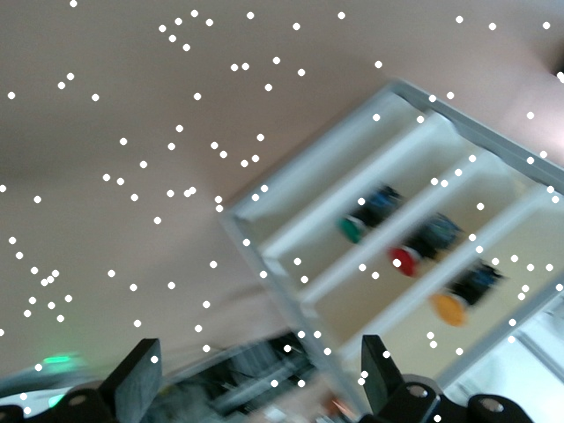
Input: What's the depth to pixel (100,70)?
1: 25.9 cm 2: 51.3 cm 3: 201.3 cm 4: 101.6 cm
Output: 1: 25.9 cm
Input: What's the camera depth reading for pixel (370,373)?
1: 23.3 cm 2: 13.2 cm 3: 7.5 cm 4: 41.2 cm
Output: 2: 13.2 cm
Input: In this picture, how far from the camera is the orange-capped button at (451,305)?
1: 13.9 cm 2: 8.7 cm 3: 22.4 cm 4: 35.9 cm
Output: 4: 35.9 cm
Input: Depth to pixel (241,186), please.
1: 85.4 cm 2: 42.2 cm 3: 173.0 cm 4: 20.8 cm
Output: 2: 42.2 cm
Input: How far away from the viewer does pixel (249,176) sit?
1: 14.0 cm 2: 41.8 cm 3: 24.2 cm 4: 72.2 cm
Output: 2: 41.8 cm
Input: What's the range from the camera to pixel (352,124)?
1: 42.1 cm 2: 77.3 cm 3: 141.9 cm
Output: 1: 42.1 cm
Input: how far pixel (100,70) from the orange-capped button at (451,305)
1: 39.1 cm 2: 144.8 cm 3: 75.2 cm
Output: 1: 39.1 cm
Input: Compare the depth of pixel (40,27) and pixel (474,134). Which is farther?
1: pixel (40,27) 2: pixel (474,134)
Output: 2: pixel (474,134)
